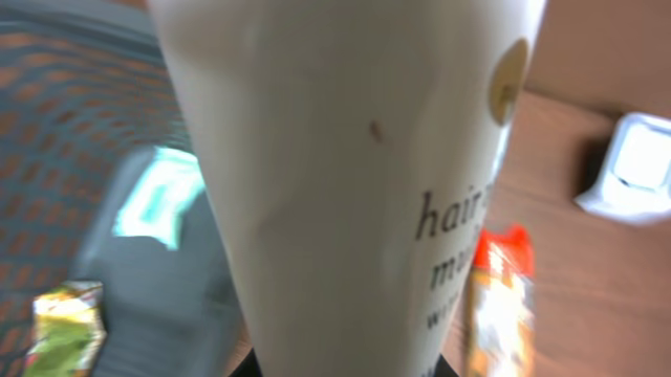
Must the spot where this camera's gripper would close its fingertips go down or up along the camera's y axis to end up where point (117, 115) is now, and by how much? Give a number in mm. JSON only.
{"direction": "up", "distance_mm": 120}

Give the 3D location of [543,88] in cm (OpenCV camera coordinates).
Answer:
(33.1, -16.2, 54.0)

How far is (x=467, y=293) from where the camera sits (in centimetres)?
46.3

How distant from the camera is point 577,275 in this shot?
479 millimetres

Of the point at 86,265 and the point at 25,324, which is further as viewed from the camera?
the point at 86,265

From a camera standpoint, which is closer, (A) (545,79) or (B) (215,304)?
(B) (215,304)

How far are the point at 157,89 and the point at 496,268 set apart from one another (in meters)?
0.442

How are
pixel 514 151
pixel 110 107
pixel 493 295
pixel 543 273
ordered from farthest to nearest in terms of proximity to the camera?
1. pixel 514 151
2. pixel 543 273
3. pixel 493 295
4. pixel 110 107

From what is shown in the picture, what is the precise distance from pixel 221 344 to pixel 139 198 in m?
0.217

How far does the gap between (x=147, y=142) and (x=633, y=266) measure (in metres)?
0.704

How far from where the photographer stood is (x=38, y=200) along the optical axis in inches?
14.50

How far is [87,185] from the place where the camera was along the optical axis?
1.375 feet

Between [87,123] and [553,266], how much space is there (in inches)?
24.79

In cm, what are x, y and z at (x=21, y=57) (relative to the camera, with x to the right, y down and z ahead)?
(-27.6, -11.6, 29.5)

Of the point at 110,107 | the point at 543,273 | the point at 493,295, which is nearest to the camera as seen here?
the point at 110,107

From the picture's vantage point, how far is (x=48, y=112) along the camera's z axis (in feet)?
1.142

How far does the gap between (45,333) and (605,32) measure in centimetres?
76.3

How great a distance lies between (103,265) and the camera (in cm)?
43.8

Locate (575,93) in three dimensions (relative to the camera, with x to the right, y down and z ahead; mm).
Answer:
(373, -150, 528)

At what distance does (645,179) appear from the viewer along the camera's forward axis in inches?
17.42

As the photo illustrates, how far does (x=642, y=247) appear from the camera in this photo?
0.491 metres

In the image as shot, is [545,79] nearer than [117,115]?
No

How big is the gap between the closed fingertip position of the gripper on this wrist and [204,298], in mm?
392

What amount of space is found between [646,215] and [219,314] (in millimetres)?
585

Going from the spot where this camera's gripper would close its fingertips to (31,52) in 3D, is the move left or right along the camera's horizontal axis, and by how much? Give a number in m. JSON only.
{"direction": "left", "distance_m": 0.265}

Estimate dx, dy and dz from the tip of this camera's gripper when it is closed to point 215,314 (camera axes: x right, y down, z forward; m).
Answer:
(-0.153, 0.125, 0.334)

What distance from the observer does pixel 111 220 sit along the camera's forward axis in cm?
45.0
